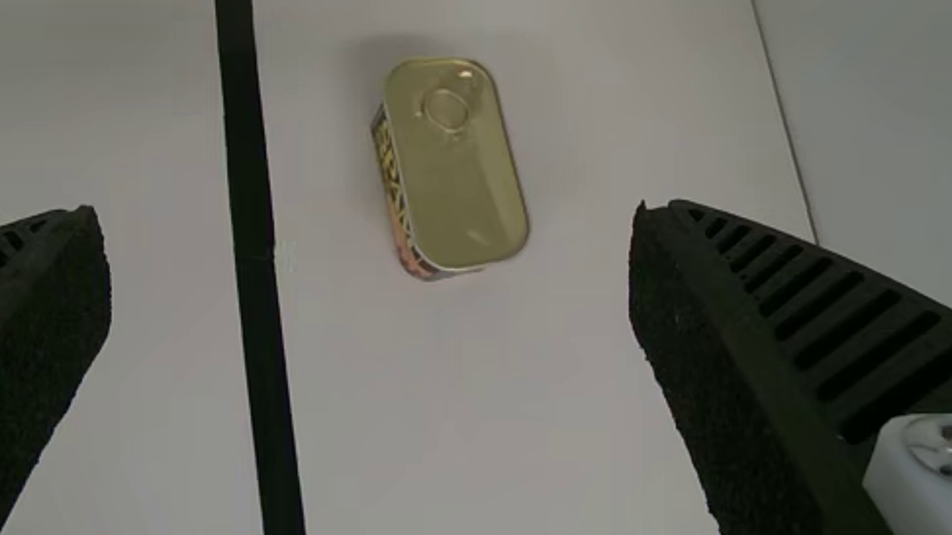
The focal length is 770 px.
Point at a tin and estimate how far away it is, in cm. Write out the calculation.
Position in the image: (457, 169)
Edge pixels: (424, 58), (471, 270)
Apparent span = sqrt((471 - 424)**2 + (270 - 58)**2) = 217 px
True span ~ 10.2 cm
Depth = focal length * true span / apparent span = 770 * 10.2 / 217 = 36.2 cm
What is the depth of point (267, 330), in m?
0.361
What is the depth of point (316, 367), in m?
0.361
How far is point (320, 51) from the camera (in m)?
0.405
